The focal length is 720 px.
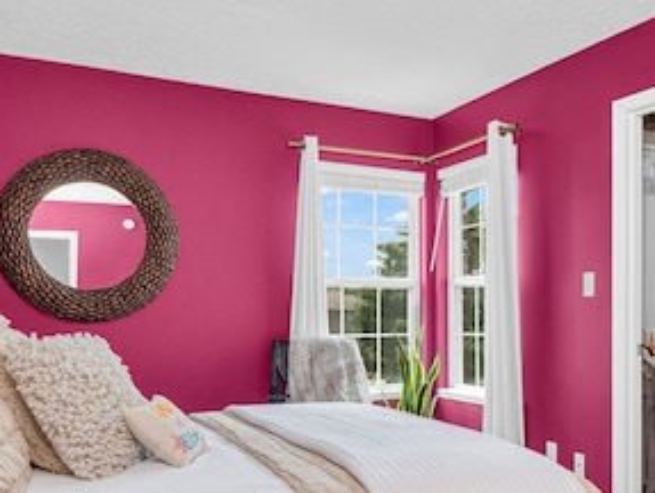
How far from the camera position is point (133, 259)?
428 centimetres

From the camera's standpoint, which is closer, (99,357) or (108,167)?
(99,357)

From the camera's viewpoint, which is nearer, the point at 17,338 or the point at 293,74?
the point at 17,338

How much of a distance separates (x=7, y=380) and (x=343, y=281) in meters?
3.10

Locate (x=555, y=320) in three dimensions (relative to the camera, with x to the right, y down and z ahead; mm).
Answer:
(1243, 398, 3764)

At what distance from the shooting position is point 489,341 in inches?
155

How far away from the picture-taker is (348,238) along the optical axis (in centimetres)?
490

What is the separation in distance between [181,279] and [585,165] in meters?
2.36

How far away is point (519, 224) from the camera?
4123 mm

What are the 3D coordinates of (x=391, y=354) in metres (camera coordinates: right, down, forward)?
(0.44, 0.74, 4.85)

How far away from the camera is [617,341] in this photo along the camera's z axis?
3.29 m

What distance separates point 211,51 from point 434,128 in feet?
5.72

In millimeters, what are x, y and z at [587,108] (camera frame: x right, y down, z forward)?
(1323, -691, 3634)

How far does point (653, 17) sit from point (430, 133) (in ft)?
6.62

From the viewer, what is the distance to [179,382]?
4.30 meters

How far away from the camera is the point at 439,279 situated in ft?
16.0

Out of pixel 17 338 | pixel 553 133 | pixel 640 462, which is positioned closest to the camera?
pixel 17 338

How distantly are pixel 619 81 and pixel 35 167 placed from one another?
2994mm

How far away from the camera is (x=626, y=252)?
10.8 ft

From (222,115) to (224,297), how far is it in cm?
107

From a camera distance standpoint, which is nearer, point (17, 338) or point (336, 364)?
point (17, 338)

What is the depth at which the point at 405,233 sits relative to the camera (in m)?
5.02

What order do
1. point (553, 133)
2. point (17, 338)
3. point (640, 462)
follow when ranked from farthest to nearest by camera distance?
point (553, 133) → point (640, 462) → point (17, 338)
